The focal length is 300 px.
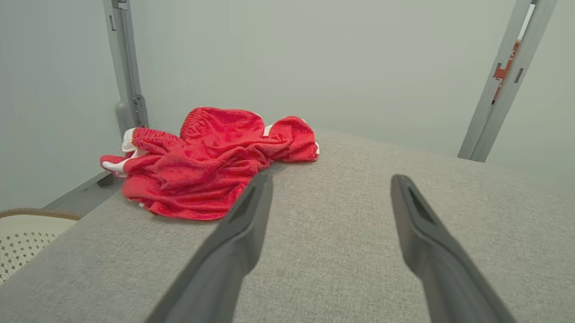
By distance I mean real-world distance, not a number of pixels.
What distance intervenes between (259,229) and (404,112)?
29.57 inches

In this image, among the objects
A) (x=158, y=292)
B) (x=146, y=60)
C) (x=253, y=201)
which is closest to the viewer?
(x=253, y=201)

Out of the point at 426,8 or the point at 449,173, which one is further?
the point at 426,8

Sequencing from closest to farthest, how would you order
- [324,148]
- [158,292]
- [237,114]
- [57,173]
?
[158,292]
[237,114]
[324,148]
[57,173]

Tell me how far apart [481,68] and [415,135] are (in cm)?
22.1

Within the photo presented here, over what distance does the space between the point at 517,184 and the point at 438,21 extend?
434 millimetres

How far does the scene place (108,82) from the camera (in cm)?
82.0

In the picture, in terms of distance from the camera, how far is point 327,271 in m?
0.25

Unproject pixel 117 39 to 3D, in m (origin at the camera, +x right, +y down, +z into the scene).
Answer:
(-0.439, -0.317, 0.818)

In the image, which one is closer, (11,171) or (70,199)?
(11,171)

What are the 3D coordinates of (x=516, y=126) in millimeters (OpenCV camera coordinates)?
(572, -90, 683)

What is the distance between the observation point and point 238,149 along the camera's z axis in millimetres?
315

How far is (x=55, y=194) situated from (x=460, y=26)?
1.00 m

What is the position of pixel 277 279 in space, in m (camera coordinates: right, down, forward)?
(-0.008, 0.095, 0.242)

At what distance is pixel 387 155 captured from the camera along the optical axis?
0.45m

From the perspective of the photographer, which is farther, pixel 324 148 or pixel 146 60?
pixel 146 60

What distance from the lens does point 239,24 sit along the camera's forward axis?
793mm

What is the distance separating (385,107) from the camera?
0.77 m

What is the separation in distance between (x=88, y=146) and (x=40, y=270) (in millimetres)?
628

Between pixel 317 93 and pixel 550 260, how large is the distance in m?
0.64

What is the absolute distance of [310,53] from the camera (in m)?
0.77

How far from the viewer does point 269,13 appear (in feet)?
2.48

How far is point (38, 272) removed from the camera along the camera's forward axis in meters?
0.25
